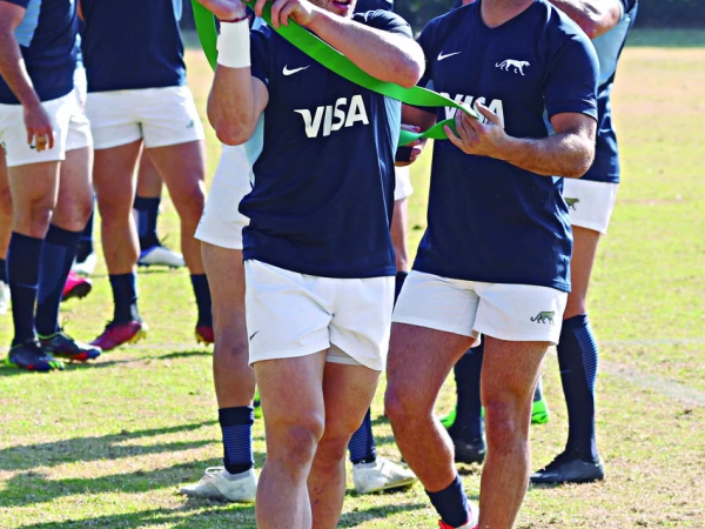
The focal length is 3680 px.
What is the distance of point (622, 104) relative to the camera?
47.7 metres

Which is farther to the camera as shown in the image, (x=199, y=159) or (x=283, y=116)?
(x=199, y=159)

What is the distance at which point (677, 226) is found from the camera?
91.6ft

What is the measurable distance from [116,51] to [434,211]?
6719 mm

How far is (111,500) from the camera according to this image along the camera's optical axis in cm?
1348

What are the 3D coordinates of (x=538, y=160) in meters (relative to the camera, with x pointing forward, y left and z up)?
(10.58, -0.54, 0.30)

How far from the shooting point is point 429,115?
37.5 feet

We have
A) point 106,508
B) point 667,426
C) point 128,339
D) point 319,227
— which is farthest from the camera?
point 128,339

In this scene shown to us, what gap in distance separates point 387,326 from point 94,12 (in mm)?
7669

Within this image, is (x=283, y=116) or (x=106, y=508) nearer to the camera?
(x=283, y=116)

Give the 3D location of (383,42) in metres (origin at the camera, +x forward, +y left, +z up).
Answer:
(10.13, -0.09, 0.61)

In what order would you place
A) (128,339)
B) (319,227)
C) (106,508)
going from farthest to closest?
(128,339), (106,508), (319,227)

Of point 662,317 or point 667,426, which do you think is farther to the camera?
point 662,317

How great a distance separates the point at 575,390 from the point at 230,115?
430 cm

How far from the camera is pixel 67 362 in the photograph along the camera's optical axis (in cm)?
1836

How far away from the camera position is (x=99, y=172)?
18.2 meters

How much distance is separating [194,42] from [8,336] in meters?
45.7

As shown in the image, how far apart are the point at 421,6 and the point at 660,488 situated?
204ft

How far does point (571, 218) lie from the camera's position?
14177 mm

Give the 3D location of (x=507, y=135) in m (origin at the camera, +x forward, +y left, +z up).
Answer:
(10.55, -0.44, 0.37)

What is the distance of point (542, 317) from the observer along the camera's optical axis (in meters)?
11.0

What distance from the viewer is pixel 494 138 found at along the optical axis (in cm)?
1028

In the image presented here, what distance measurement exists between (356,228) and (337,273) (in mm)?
157
